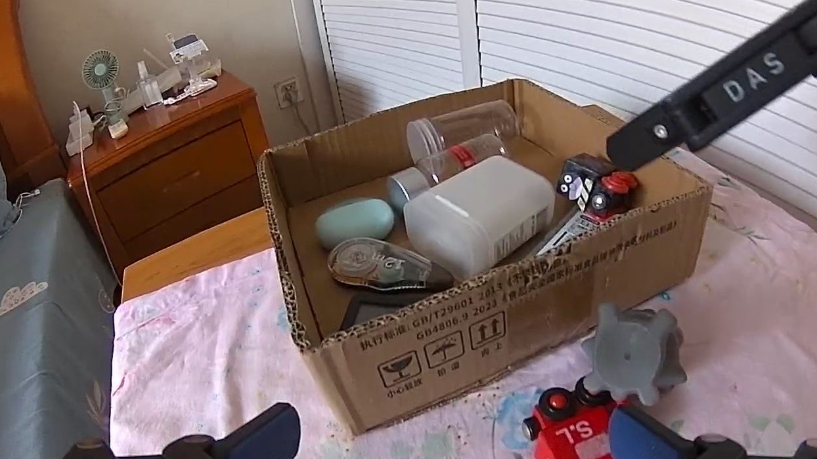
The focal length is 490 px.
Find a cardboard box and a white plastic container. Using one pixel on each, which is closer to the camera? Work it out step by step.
Cardboard box: pixel (389, 368), depth ≈ 23.2 cm
White plastic container: pixel (480, 214), depth ≈ 29.7 cm
Depths: 23.2 < 29.7
Closer to the camera: cardboard box
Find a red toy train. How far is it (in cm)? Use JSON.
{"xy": [567, 427], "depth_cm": 22.0}
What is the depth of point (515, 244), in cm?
31.5
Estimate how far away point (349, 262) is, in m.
0.318
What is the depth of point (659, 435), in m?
0.108
